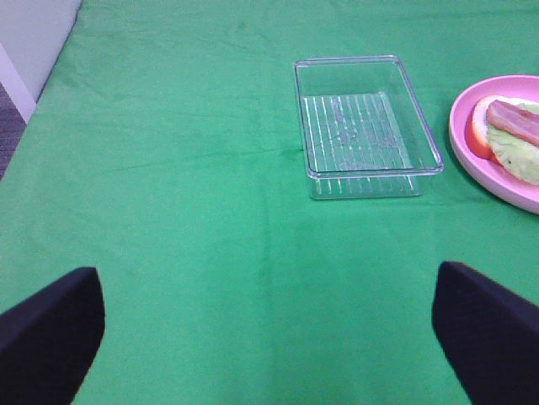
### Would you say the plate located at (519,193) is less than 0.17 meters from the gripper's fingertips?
No

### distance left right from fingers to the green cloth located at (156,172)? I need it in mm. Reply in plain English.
The left/right gap between the gripper fingers and the green cloth located at (156,172) measures 122 millimeters left.

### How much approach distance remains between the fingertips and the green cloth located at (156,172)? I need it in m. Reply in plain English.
The along-axis distance from the fingertips to the green cloth located at (156,172) works out to 0.346 meters.

